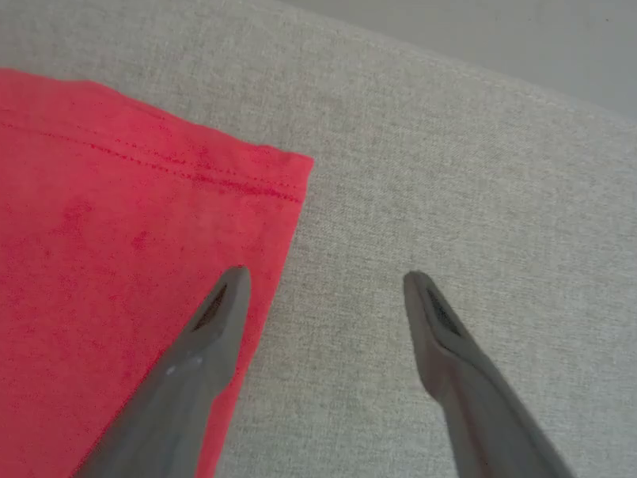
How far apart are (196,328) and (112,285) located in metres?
0.068

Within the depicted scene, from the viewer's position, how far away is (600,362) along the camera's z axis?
0.185 m

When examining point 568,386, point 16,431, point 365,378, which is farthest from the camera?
point 568,386

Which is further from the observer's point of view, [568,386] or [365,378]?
[568,386]

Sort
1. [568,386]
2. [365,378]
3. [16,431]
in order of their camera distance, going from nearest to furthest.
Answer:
1. [16,431]
2. [365,378]
3. [568,386]

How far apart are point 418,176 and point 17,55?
16.2cm

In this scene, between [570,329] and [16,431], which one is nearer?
[16,431]

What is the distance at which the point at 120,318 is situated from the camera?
0.427ft

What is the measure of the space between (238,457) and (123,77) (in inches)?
5.83

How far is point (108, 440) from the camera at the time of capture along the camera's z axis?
2.17 inches

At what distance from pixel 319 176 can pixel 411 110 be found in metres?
0.054

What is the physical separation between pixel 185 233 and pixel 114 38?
0.268 feet

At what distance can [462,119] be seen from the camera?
18.1cm

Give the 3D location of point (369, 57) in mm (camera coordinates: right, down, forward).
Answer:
(23, -81, 174)

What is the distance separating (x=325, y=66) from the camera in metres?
0.168

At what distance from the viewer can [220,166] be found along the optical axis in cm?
14.4

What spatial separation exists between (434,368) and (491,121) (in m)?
0.144

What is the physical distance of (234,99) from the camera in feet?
0.507

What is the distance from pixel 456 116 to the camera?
7.10 inches

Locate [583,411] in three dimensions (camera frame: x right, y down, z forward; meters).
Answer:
(0.124, 0.081, 0.180)

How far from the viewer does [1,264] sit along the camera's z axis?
0.124 metres

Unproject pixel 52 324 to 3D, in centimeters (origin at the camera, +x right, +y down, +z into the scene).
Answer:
(-8.8, 2.8, 12.6)

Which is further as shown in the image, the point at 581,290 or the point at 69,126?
the point at 581,290
